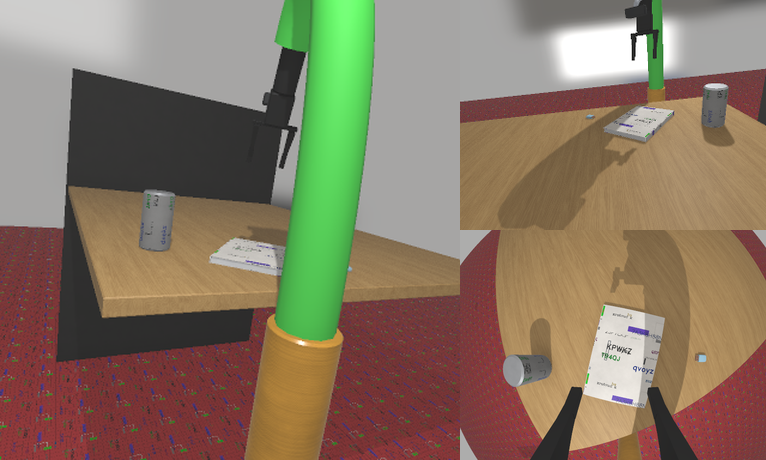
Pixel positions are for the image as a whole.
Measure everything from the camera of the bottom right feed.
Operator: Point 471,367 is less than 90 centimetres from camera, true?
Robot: nope
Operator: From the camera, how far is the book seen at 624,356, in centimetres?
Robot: The book seen at 624,356 lies at roughly 31.1 centimetres from the camera.
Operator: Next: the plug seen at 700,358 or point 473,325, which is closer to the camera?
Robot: In this photo, of the plug seen at 700,358 and point 473,325, the one closer to the camera is the plug seen at 700,358.
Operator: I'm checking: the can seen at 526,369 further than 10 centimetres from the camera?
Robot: yep
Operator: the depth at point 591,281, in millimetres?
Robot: Looking through the camera, point 591,281 is about 345 millimetres away.
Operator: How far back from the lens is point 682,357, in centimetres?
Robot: From the viewpoint of this photo, point 682,357 is 31.5 centimetres away.
